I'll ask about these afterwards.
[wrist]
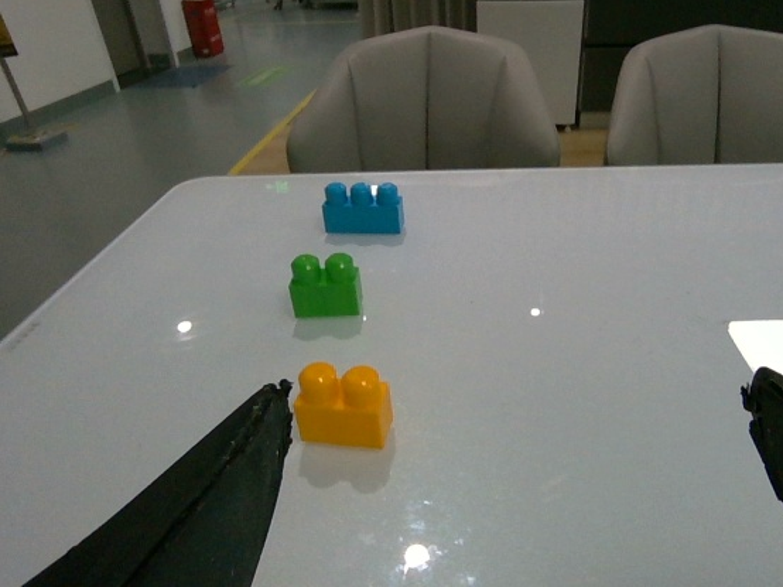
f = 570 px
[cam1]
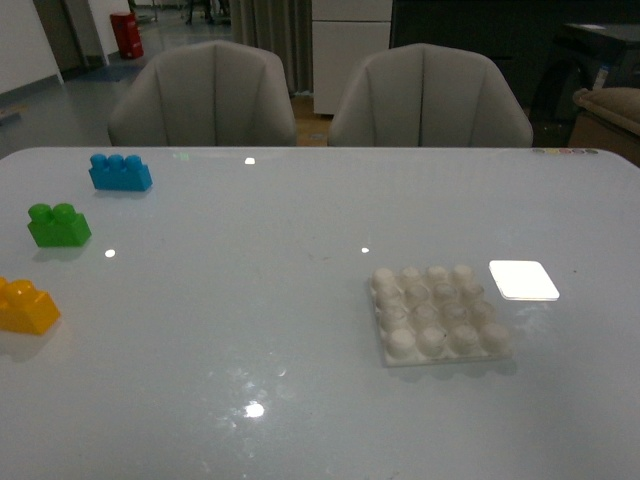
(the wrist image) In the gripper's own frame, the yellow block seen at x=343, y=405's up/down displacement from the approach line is 21.8cm down.
